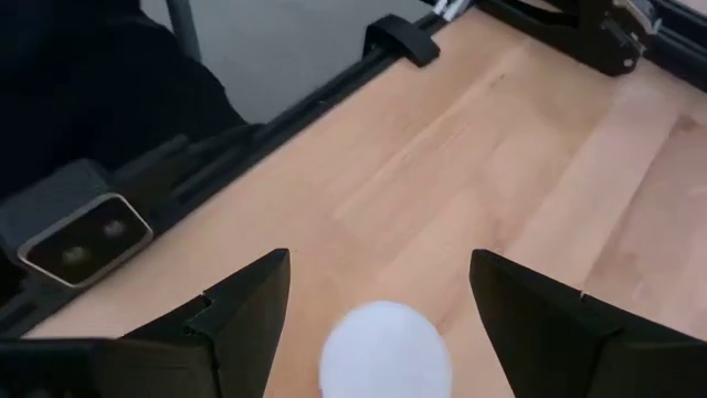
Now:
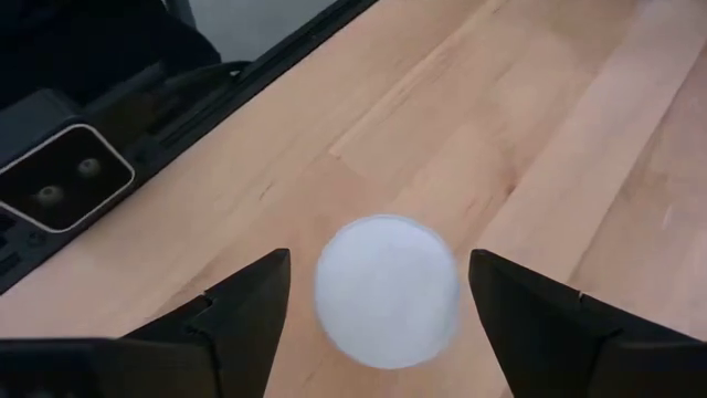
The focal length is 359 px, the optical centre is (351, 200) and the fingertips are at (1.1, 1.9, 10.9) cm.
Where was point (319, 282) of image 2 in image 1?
[324, 355]
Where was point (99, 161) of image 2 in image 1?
[122, 223]
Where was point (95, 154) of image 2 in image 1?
[120, 216]
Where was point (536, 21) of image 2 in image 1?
[527, 96]
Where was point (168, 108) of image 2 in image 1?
[188, 168]
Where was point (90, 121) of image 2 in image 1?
[120, 190]
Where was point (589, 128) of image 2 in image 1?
[568, 205]
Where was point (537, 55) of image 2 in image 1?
[527, 130]
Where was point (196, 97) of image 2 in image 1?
[213, 157]
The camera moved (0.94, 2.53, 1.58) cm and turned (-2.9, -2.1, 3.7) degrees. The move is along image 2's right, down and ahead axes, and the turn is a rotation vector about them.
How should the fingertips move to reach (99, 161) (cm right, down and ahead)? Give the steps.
Same point in image 1: (122, 223)
Lens distortion: small
Without the rotation = (122, 223) rotated by (2.9, 2.1, -3.7) degrees = (142, 218)
Shift in y = 218 − 161 = 57 px
Pixels from centre = 218 − 200 = 18 px
Depth = (focal length × move down − pixels from centre × move ahead) ÷ shift = (359 × 2.53 − 18 × 1.58) ÷ 57 = (908.27 − 28.44) ÷ 57 = 879.83 ÷ 57 = 15.4 cm
Right of the camera = (x − centre x) × depth ÷ focal length = (99 − 351) × 15.4 ÷ 359 = -10.8 cm
Down from the camera = (y − centre y) × depth ÷ focal length = (161 − 200) × 15.4 ÷ 359 = -1.7 cm
From the fingertips = (right, down, depth) − fingertips = (-10.8, -1.7, 15.4) − (1.1, 1.9, 10.9) = (-11.9, -3.6, 4.5) cm
Between the fingers? no
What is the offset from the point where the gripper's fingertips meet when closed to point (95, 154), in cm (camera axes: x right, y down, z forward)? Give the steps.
Same point in image 1: (120, 216)
Lens distortion: small
Without the rotation = (120, 216) rotated by (2.9, 2.1, -3.7) degrees = (139, 212)
Shift in y = 212 − 154 = 58 px
Pixels from centre = 212 − 200 = 12 px
Depth = (focal length × move down − pixels from centre × move ahead) ÷ shift = (359 × 2.53 − 12 × 1.58) ÷ 58 = (908.27 − 18.96) ÷ 58 = 889.31 ÷ 58 = 15.3 cm
Right of the camera = (x − centre x) × depth ÷ focal length = (95 − 351) × 15.3 ÷ 359 = -10.9 cm
Down from the camera = (y − centre y) × depth ÷ focal length = (154 − 200) × 15.3 ÷ 359 = -2.0 cm
From the fingertips = (right, down, depth) − fingertips = (-10.9, -2.0, 15.3) − (1.1, 1.9, 10.9) = (-12.0, -3.9, 4.4) cm
Between the fingers? no
